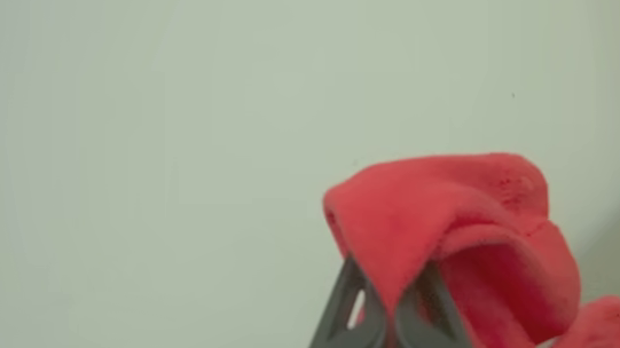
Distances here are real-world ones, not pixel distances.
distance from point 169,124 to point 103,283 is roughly 0.149 m
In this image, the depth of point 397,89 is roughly 0.671 m.
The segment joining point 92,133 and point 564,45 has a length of 0.712 m.
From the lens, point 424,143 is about 0.697 m away.
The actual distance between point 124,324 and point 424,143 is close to 0.394 m.
